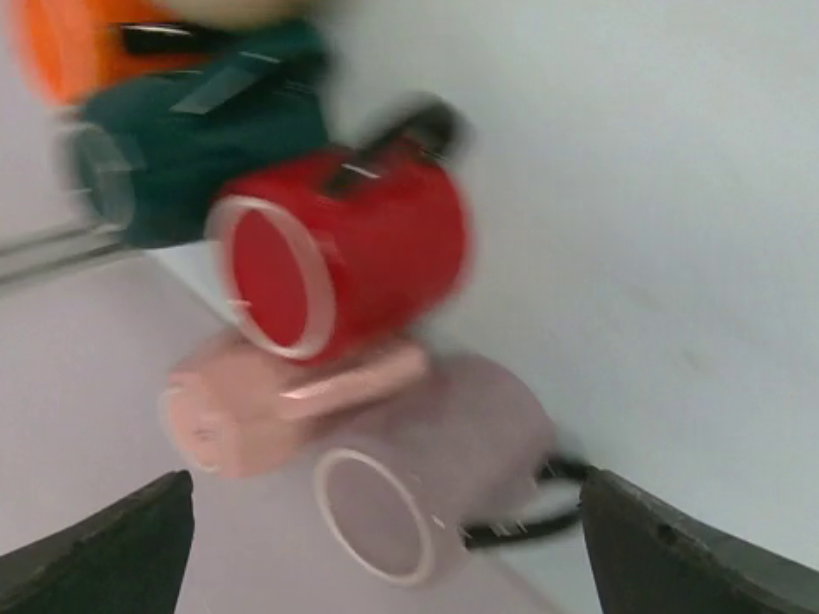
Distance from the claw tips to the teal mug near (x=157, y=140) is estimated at 21.9 cm.
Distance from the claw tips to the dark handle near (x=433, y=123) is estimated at 20.2 cm.
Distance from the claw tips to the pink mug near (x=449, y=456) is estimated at 14.8 cm.
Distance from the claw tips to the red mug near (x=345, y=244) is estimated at 13.7 cm.
